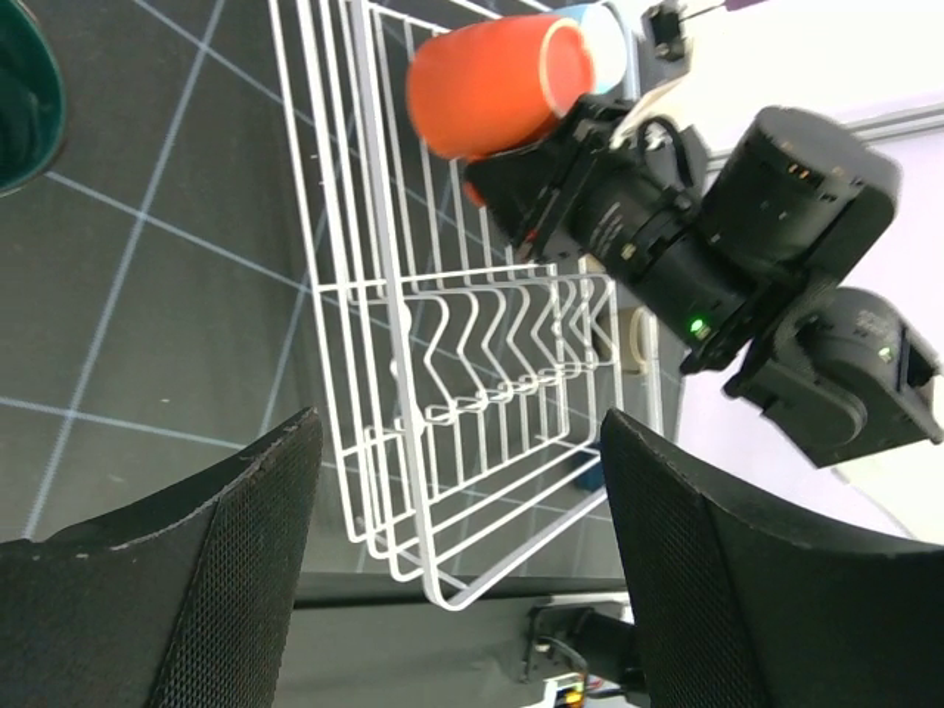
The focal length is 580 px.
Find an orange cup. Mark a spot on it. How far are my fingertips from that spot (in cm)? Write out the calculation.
Where the fingertips would meet: pixel (460, 428), depth: about 14.9 cm
Orange cup: pixel (487, 86), depth: about 34.5 cm
Forward = object depth - fingertip depth = 34.5 - 14.9 = 19.6 cm
Right of the fingertips: about 1.2 cm
Down from the fingertips: about -18.0 cm
Straight-line distance = sqrt(forward^2 + right^2 + down^2) = sqrt(19.6^2 + 1.2^2 + (-18.0)^2) = 26.6 cm
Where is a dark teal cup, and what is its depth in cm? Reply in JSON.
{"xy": [22, 90], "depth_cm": 22.6}
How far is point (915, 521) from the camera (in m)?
0.298
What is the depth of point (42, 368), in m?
0.273
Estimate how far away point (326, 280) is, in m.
0.396
